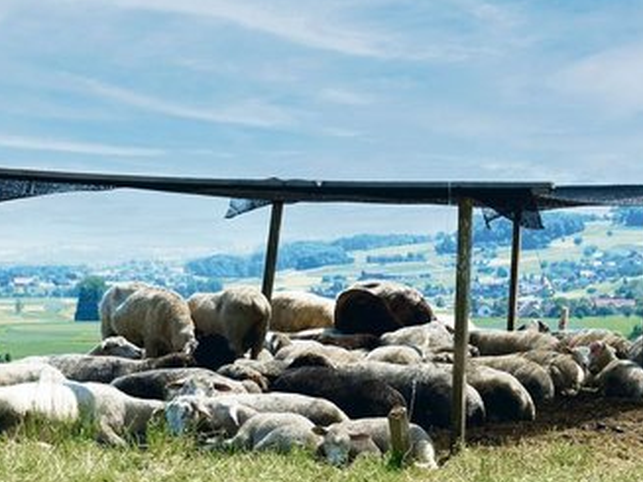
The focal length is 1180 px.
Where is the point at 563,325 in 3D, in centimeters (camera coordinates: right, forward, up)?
(496, 2444, -174)

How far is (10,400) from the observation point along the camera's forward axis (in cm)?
1127

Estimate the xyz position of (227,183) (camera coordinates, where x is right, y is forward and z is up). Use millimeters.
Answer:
(-1077, 13382, 649)

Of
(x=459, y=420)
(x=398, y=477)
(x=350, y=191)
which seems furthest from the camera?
(x=350, y=191)

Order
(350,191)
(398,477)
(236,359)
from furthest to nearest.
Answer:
(236,359), (350,191), (398,477)

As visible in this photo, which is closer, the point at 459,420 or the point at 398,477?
the point at 398,477

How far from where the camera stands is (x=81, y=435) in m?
10.8

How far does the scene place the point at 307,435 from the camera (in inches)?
412

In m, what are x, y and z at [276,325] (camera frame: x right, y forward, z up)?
(-0.86, 22.41, -1.61)

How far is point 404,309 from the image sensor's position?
65.4 feet

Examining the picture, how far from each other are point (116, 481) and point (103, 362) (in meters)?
5.70

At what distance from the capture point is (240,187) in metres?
13.4

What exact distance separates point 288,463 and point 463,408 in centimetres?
230

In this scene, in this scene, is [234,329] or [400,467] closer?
[400,467]

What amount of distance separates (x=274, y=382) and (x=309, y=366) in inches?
17.9

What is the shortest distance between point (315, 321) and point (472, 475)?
12199 mm

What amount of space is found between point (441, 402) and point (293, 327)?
9329mm

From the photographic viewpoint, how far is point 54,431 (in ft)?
35.8

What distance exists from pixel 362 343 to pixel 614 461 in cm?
779

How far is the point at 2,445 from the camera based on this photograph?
409 inches

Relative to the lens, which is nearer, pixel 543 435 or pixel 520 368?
pixel 543 435

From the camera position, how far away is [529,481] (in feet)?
31.0

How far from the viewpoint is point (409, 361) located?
1532 cm
